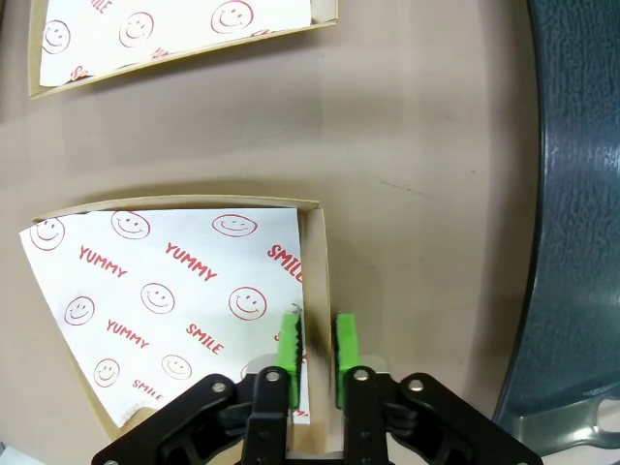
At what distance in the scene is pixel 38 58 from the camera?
10.6 centimetres

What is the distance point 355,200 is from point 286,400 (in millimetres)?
86

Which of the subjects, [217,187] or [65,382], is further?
[65,382]

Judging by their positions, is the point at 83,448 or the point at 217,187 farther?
the point at 83,448

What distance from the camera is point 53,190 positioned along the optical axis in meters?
0.15

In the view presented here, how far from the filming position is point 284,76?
13.1cm

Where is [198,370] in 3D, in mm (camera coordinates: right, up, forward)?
(-61, -70, 173)

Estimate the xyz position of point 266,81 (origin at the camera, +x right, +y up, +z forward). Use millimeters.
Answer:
(-18, 64, 132)

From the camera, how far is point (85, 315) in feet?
0.47

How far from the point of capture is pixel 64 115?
0.455ft

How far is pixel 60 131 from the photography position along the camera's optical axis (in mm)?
141

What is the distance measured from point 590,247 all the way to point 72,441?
0.40m

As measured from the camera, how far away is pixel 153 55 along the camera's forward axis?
12.5 centimetres

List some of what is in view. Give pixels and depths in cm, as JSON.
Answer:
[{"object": "empty box", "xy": [316, 242], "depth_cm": 14.0}]

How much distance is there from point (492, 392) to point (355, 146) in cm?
15.8

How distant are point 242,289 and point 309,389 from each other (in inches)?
2.46

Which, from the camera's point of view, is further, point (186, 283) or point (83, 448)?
point (83, 448)

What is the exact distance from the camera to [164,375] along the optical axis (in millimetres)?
175
